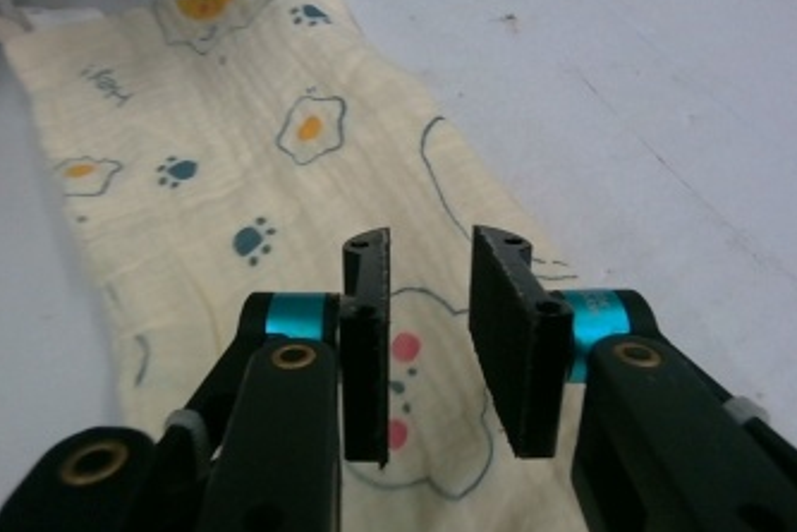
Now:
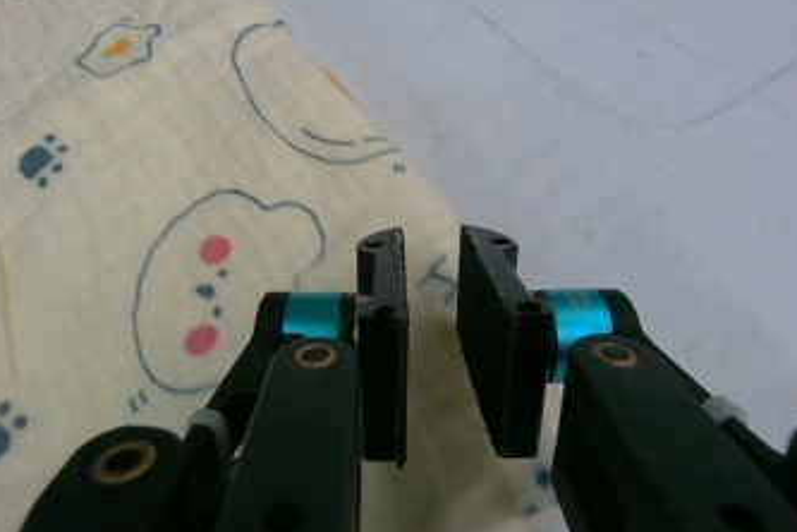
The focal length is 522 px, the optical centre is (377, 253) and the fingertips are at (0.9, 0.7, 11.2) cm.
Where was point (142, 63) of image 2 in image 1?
[335, 151]
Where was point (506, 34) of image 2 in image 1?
[678, 176]
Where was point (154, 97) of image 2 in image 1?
[347, 185]
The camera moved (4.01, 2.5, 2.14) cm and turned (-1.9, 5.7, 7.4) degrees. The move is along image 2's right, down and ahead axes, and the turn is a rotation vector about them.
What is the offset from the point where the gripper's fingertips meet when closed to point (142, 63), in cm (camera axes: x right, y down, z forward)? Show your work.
Same point in image 1: (335, 151)
Lens distortion: small
Without the rotation = (335, 151) rotated by (1.9, -5.7, -7.4) degrees = (268, 141)
Disparity in x = 268 - 142 = 126 px
Pixels from centre = 268 - 377 = -109 px
Depth = (focal length · move right - pixels from centre · move ahead) / disparity = (522 · 4.01 - (-109) · 2.14) / 126 = (2093.22 - (-233.26)) / 126 = 2326.48 / 126 = 18.5 cm
Right of the camera = (x - centre x) · depth / focal length = (142 - 377) · 18.5 / 522 = -8.3 cm
Down from the camera = (y - centre y) · depth / focal length = (63 - 253) · 18.5 / 522 = -6.7 cm
From the fingertips = (right, down, depth) - fingertips = (-8.3, -6.7, 18.5) - (0.9, 0.7, 11.2) = (-9.2, -7.4, 7.3) cm
Between the fingers? no
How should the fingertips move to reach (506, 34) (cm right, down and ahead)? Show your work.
Same point in image 1: (678, 176)
Lens distortion: small
Without the rotation = (678, 176) rotated by (1.9, -5.7, -7.4) degrees = (601, 129)
Disparity in x = 601 - 506 = 95 px
Pixels from centre = 601 - 377 = 224 px
Depth = (focal length · move right - pixels from centre · move ahead) / disparity = (522 · 4.01 - 224 · 2.14) / 95 = (2093.22 - 479.36) / 95 = 1613.86 / 95 = 17.0 cm
Right of the camera = (x - centre x) · depth / focal length = (506 - 377) · 17.0 / 522 = 4.2 cm
Down from the camera = (y - centre y) · depth / focal length = (34 - 253) · 17.0 / 522 = -7.1 cm
From the fingertips = (right, down, depth) - fingertips = (4.2, -7.1, 17.0) - (0.9, 0.7, 11.2) = (3.3, -7.8, 5.8) cm
Between the fingers? no
